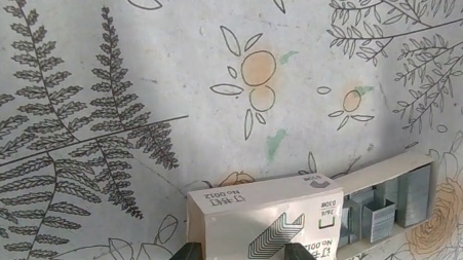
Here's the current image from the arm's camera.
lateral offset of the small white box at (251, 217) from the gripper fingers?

right: 2 mm

